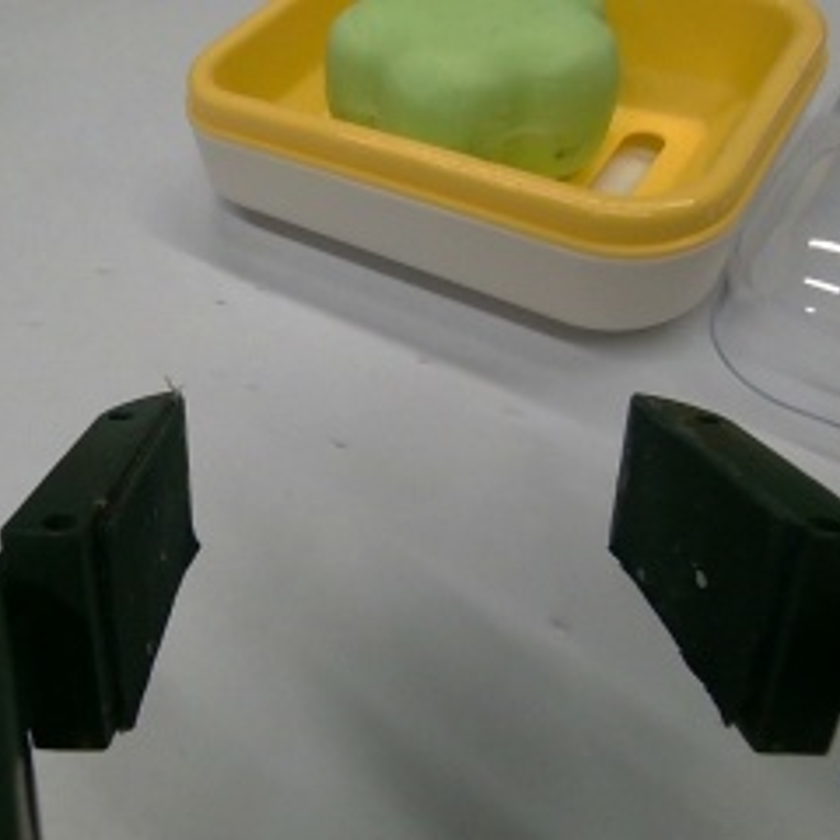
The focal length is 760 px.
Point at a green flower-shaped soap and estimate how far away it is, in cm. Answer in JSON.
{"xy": [481, 78], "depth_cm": 15.0}
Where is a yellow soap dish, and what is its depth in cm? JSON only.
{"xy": [600, 246], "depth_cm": 13.6}
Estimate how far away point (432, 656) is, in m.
0.126
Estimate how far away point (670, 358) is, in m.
0.156
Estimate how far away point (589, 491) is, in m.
0.140
